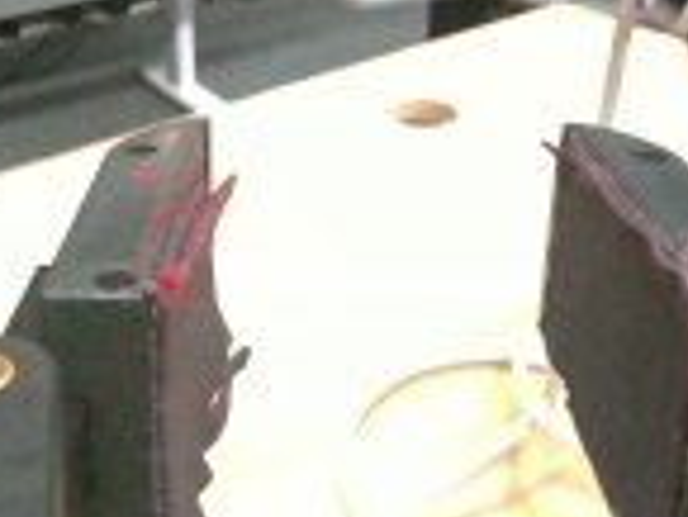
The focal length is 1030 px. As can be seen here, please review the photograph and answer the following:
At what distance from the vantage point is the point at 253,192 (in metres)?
0.580

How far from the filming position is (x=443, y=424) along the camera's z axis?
425mm

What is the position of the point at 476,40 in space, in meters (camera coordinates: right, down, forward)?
(0.101, -0.168, 0.788)

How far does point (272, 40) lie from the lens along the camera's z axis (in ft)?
7.959

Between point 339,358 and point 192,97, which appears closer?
point 339,358

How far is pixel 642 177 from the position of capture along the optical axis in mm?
97

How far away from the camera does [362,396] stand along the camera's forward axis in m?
0.432

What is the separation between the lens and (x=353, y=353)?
462mm

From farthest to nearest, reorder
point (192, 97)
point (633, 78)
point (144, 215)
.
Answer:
point (192, 97) > point (633, 78) > point (144, 215)

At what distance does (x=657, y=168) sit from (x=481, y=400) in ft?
1.139

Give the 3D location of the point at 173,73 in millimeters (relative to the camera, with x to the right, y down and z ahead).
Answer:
(-352, -381, 2086)

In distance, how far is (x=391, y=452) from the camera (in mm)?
410

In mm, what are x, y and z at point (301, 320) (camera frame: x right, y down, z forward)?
(-20, 28, 481)

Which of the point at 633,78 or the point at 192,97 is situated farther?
the point at 192,97

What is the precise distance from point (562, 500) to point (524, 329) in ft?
0.339

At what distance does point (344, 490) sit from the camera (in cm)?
38.8

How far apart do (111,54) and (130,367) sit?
2.367 metres

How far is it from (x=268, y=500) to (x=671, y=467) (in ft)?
1.039

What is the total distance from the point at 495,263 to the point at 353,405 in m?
0.137

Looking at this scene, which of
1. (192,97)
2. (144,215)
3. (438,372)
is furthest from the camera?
(192,97)

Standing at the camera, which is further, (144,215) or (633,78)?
(633,78)

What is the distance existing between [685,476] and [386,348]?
382 millimetres

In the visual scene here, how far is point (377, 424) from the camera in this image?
1.389 ft
